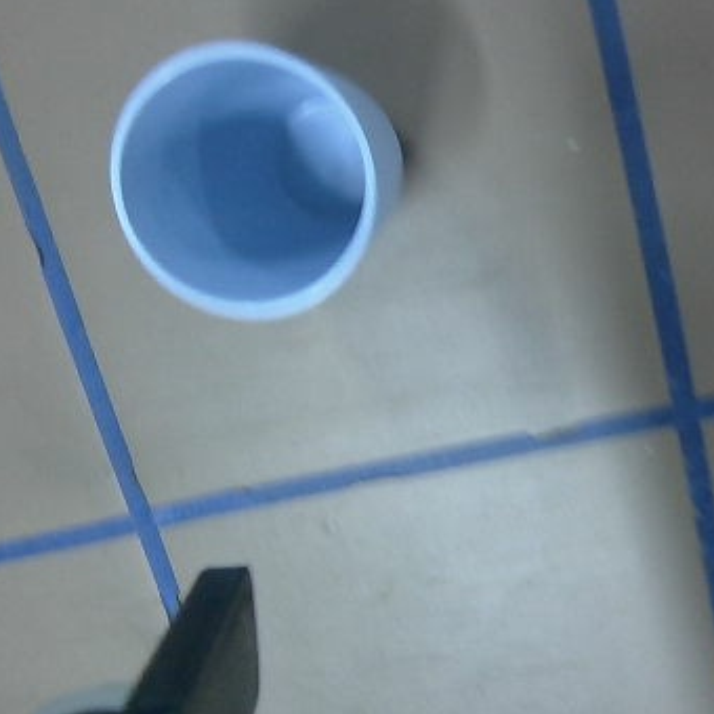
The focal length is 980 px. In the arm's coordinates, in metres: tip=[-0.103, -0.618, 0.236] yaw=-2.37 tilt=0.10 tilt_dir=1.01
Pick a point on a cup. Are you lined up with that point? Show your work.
Cup: at (257, 169)
Going straight down, the gripper lands at: (577, 308)
Offset right in the picture: about -0.121 m
Offset up in the picture: about 0.055 m
Picture right, in the arm's axes = (cos(yaw), sin(yaw)) = (cos(-2.37), sin(-2.37)) = (-0.717, -0.697)
Picture up, in the arm's axes = (-sin(yaw), cos(yaw)) = (0.697, -0.717)
Move = offset right * picture right + offset up * picture up = -0.121 * (-0.717, -0.697) + 0.055 * (0.697, -0.717) = (0.125, 0.045) m
New position = tip + move = (-0.103, -0.618) + (0.125, 0.045) = (0.022, -0.573) m
Length of the move = sqrt(0.125^2 + 0.045^2) = 0.133 m
Lined up (within 0.02 m)? 0.133 >= 0.02, so no
